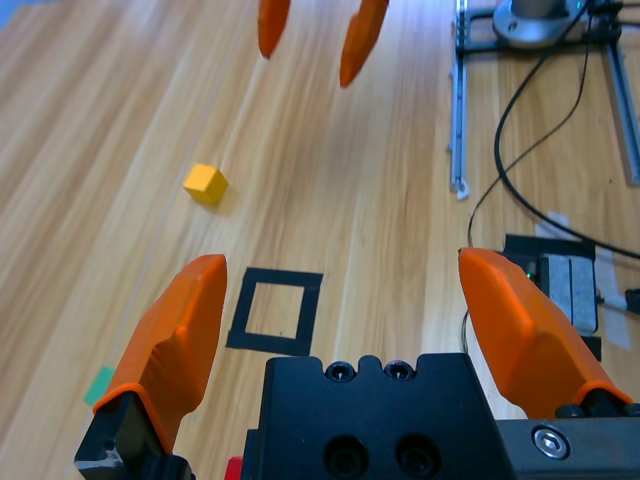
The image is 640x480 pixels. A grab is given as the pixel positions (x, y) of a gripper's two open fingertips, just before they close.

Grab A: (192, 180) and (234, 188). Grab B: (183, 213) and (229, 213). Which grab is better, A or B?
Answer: A

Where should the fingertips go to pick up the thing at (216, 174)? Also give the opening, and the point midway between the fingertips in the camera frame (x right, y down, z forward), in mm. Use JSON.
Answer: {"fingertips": [[182, 195], [238, 175]], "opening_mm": 89, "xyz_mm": [-157, -84, 570]}

